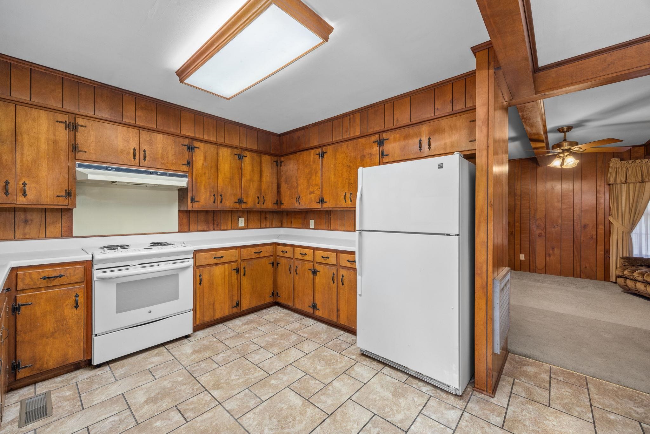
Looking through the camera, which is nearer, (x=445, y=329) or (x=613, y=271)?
(x=445, y=329)

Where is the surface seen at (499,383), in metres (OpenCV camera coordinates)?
(1.35, 1.28, 2.14)

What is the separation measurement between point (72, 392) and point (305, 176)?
2.99 metres

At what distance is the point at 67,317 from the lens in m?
2.23

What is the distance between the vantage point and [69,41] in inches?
77.4

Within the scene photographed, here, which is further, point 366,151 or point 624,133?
point 624,133

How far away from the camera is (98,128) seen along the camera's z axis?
260cm

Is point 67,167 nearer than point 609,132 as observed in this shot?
Yes

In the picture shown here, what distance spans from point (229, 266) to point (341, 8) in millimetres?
2743

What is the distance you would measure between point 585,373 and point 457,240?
1674mm

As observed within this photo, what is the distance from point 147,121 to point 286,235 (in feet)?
7.50

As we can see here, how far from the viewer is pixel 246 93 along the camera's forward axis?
276cm

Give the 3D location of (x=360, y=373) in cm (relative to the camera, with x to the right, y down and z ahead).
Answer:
(29, 127, 225)

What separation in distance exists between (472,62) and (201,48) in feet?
6.73

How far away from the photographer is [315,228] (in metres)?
4.04

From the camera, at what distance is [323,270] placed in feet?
10.6

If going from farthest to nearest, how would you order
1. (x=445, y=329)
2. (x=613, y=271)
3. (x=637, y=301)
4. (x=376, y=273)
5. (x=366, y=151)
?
(x=613, y=271) → (x=637, y=301) → (x=366, y=151) → (x=376, y=273) → (x=445, y=329)

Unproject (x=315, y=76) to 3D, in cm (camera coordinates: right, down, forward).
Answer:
(-8, -122, 242)

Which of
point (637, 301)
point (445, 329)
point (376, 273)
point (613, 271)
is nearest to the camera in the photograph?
point (445, 329)

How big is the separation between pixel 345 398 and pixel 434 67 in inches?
103

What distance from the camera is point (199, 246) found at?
10.1ft

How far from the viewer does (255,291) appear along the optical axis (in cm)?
359

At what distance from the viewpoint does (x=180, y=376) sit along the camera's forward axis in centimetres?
222
